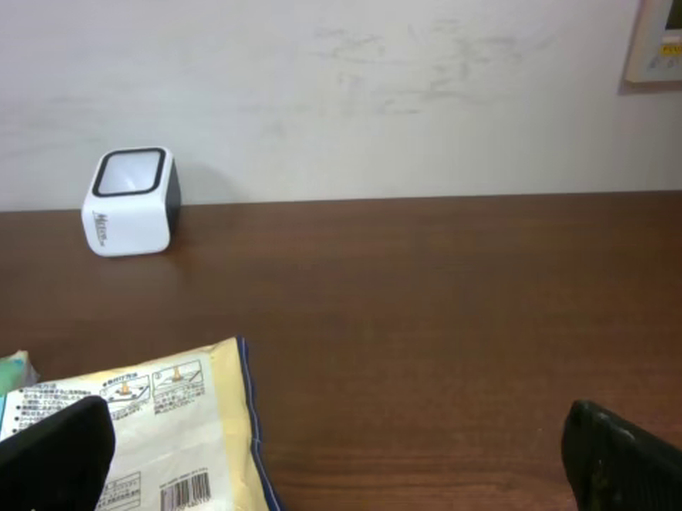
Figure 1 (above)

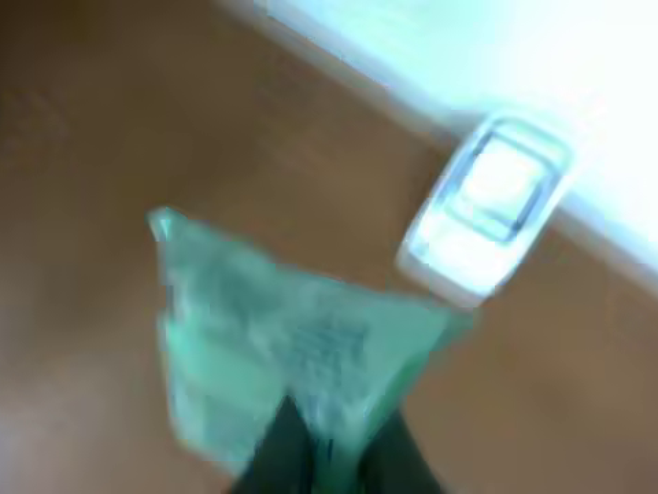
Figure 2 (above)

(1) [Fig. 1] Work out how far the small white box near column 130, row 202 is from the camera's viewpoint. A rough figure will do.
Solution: Roughly 495 millimeters from the viewpoint.
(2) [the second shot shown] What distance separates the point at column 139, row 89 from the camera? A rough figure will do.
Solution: 527 millimeters, roughly.
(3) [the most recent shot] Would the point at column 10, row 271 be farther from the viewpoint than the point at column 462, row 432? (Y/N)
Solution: Y
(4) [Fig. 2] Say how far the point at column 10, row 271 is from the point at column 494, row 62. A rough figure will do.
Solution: The distance is about 502 millimeters.
